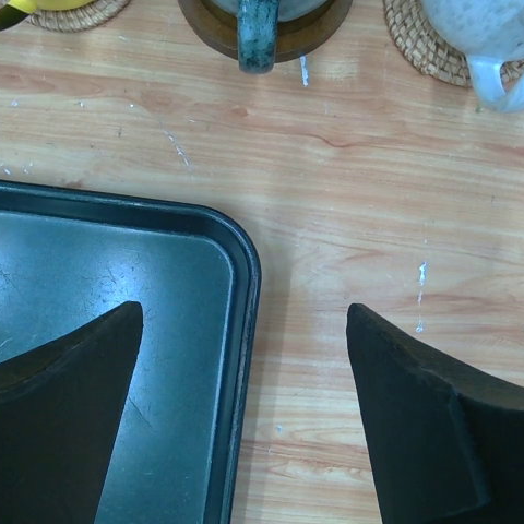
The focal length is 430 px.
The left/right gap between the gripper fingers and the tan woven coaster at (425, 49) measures 10.2 cm to the right.
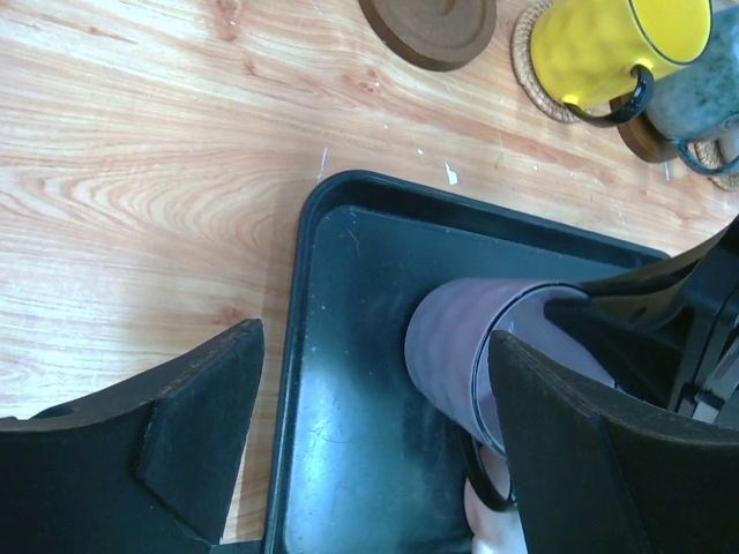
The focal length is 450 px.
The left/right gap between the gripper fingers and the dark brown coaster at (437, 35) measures 3.6 cm to the right.
